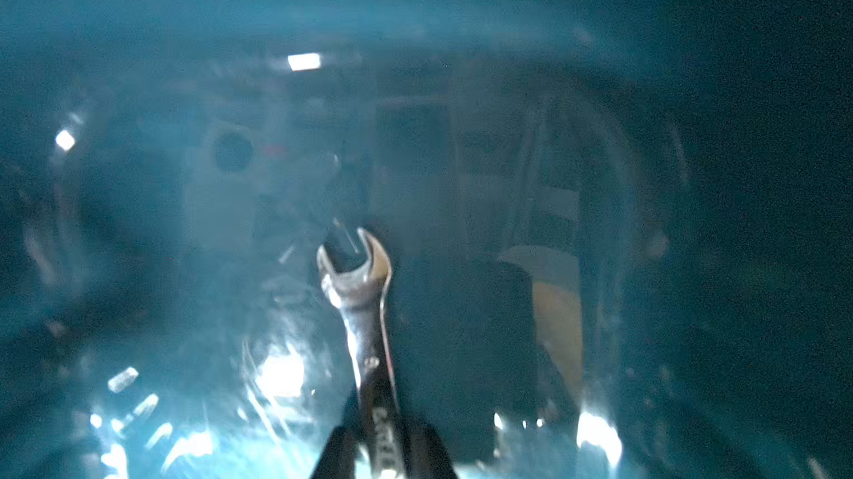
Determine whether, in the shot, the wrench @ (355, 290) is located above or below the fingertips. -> Above.
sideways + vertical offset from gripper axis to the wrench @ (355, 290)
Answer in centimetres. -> Left 0.5 cm, up 3.9 cm.
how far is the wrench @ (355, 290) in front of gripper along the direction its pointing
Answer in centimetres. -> Approximately 0.7 cm.
